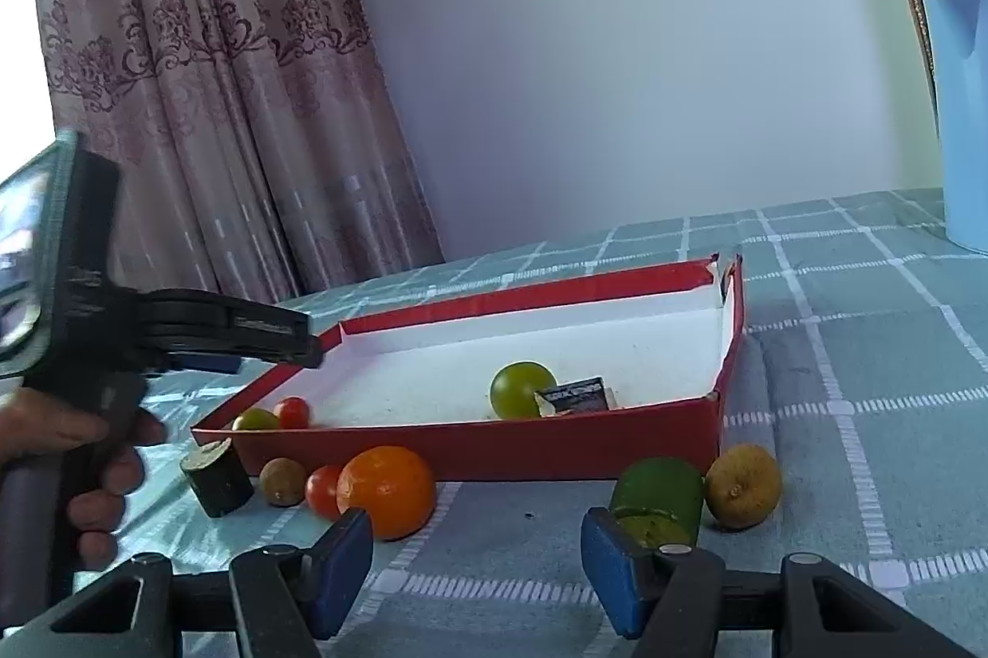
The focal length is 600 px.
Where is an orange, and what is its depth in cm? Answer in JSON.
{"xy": [385, 491], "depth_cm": 24.2}
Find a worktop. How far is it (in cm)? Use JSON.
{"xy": [923, 454], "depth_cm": 18.6}
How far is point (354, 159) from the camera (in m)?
1.378
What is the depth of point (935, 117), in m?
0.732
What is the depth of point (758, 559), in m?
0.175
